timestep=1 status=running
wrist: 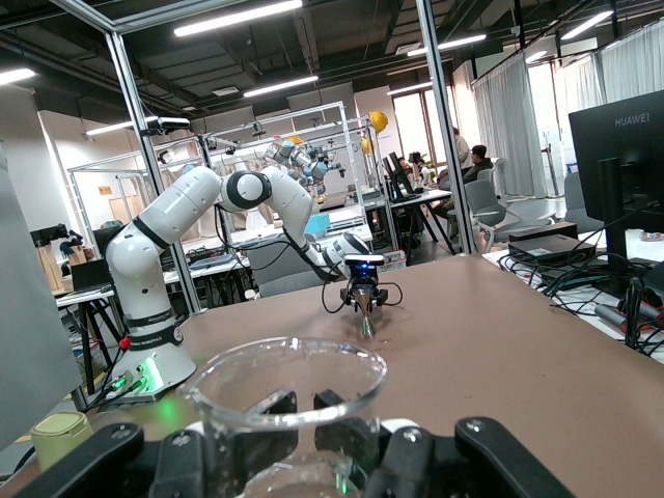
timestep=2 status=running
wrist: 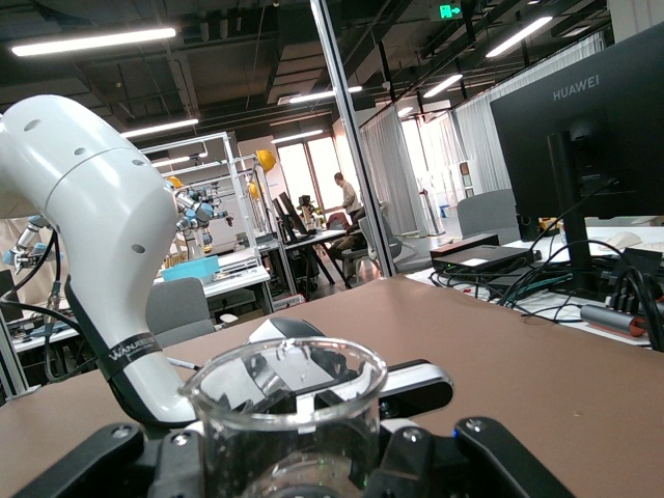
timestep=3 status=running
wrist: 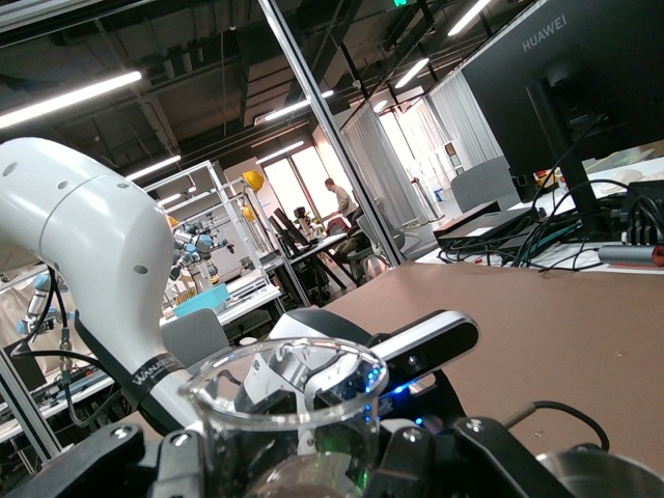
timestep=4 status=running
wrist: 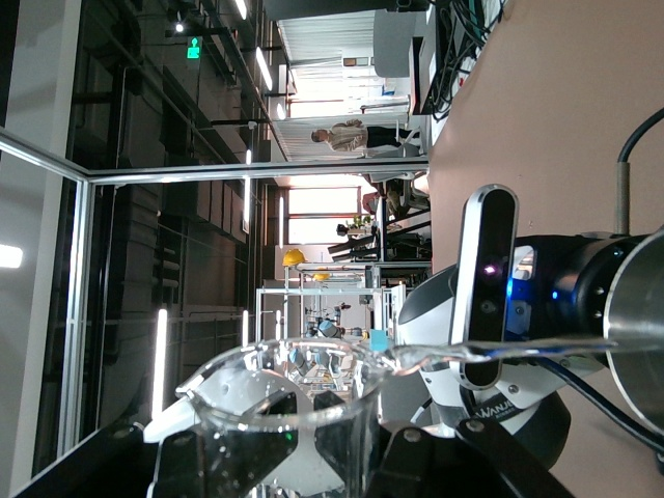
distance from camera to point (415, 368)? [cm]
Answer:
17.4 cm
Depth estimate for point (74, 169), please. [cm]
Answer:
127.7 cm
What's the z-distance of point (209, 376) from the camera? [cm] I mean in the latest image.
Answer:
11.6 cm
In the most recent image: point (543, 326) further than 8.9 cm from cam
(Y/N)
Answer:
Y
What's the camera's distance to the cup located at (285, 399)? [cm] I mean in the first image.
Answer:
13.5 cm
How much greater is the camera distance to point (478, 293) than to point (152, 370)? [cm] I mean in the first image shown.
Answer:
19.4 cm
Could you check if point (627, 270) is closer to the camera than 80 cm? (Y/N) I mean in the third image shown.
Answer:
Y
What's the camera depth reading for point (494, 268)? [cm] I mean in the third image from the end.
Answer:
104.6 cm
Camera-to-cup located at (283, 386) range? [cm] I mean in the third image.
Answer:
13.0 cm
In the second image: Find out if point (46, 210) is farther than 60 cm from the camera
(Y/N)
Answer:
N
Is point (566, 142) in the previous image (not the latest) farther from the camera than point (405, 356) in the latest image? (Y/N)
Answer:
Y
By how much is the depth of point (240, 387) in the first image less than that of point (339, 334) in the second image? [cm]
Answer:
80.1 cm
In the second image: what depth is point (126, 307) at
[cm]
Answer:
36.2 cm
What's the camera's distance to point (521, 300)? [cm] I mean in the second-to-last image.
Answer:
66.9 cm
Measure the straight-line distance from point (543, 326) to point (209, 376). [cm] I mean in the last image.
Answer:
15.3 cm
